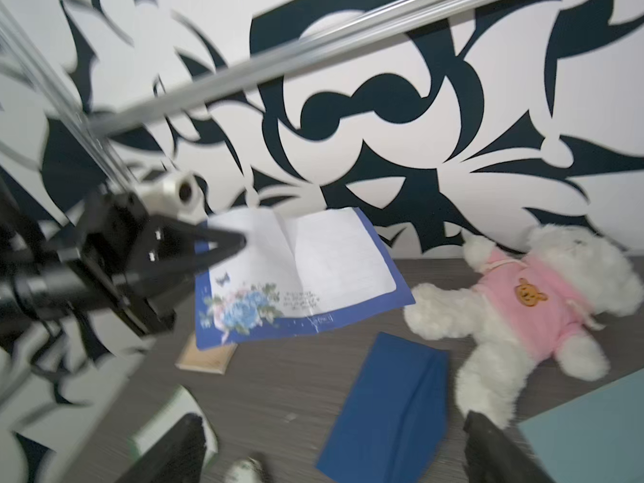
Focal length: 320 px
How wide does the letter paper measure?

16.1 centimeters

checking depth order, the dark blue envelope or the letter paper nearer the camera?

The letter paper

